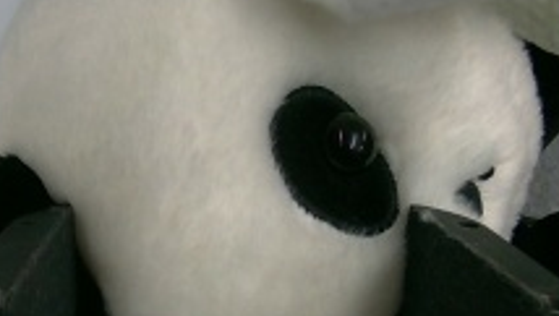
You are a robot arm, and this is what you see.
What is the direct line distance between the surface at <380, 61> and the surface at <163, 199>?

I get 4.8 centimetres.

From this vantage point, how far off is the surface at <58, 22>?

That's 11.0 centimetres.

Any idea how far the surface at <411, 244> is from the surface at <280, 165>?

Somewhere around 2.6 centimetres.

